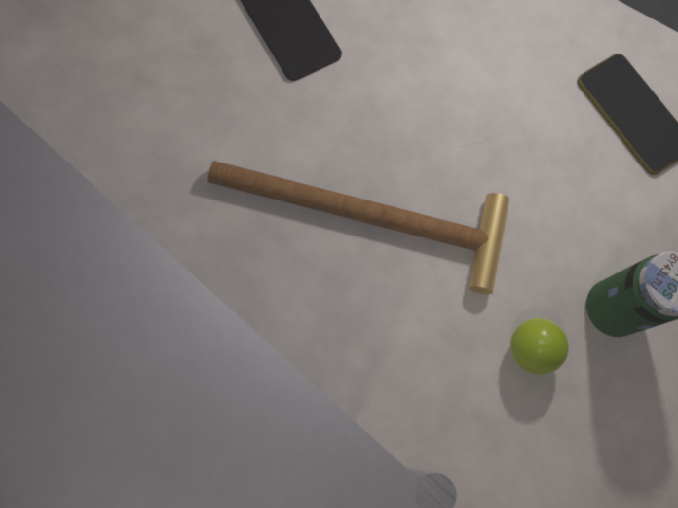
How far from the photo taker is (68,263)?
225 mm

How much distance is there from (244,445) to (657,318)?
55.3 centimetres

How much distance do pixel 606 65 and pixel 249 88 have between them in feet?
1.420

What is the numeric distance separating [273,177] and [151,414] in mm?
560

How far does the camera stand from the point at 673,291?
642 mm

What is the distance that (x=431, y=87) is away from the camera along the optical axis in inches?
32.64

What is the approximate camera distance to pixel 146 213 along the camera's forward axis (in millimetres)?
762

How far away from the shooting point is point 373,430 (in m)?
0.719

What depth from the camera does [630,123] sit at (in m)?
0.827

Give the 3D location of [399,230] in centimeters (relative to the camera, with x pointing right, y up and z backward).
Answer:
(6.7, 2.6, -76.3)

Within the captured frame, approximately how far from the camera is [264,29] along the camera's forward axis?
2.700ft

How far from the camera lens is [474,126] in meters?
0.820

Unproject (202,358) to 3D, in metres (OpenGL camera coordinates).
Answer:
(-0.043, -0.033, -0.221)

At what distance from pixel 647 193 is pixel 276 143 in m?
0.437

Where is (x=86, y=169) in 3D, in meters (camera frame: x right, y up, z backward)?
(-0.279, 0.093, -0.770)

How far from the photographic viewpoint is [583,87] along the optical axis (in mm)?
837

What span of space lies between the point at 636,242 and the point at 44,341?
0.723 metres

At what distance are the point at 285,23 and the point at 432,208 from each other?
0.282 metres
